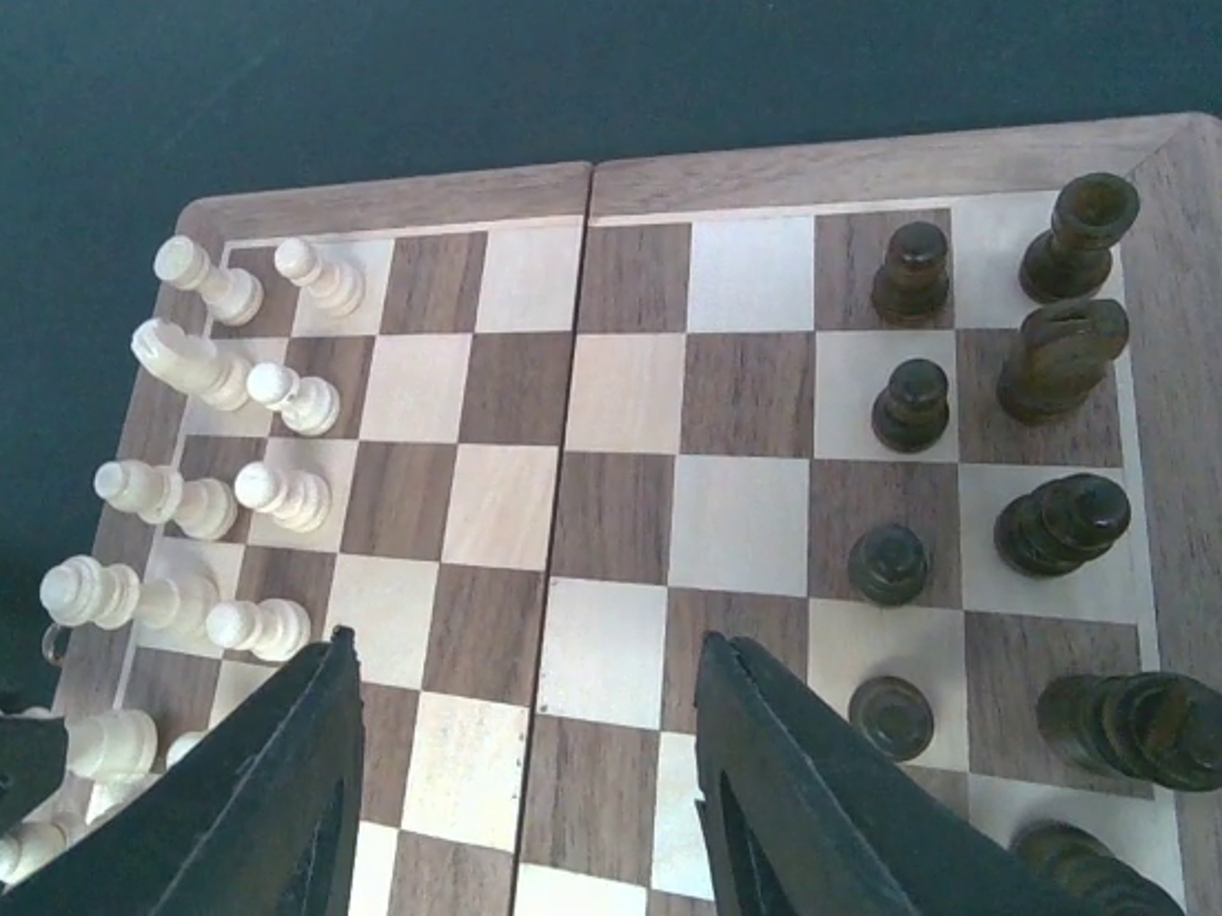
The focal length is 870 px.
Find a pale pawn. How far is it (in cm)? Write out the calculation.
Pixel: (233, 293)
Edge pixels: (157, 252), (257, 310)
Size in the image = √((257 - 157)² + (310 - 252)²) = 116 px
Actual size ≈ 3.3 cm
Distance = focal length · actual size / size in the image = 870 · 3.3 / 116 = 24.8 cm
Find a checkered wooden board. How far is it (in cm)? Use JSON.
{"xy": [726, 471], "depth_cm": 19.8}
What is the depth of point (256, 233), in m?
0.274
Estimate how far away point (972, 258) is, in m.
0.195
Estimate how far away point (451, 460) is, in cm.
22.3
